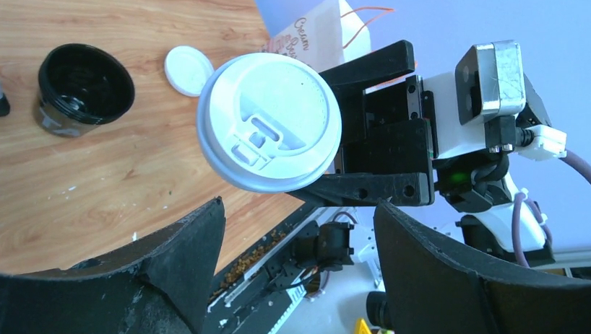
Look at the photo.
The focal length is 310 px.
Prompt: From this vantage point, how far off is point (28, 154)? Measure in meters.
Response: Roughly 0.377 metres.

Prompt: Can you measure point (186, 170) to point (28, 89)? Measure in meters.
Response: The distance is about 0.230 metres.

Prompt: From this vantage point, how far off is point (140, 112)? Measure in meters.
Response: That's 0.500 metres.

